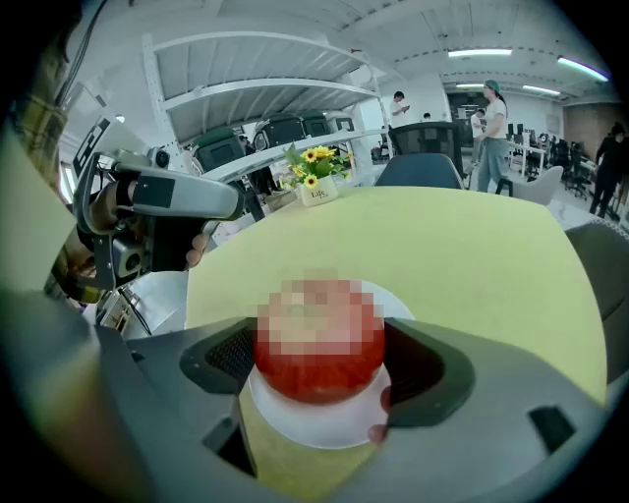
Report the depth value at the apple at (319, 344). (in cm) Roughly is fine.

It's about 6 cm away.

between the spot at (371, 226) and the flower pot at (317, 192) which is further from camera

My answer is the flower pot at (317, 192).

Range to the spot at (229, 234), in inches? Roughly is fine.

Its depth is about 33 in.

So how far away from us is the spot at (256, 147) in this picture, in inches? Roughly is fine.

Close to 32 in.

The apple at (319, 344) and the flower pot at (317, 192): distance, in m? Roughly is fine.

I get 0.43 m.

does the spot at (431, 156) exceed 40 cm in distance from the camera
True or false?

True

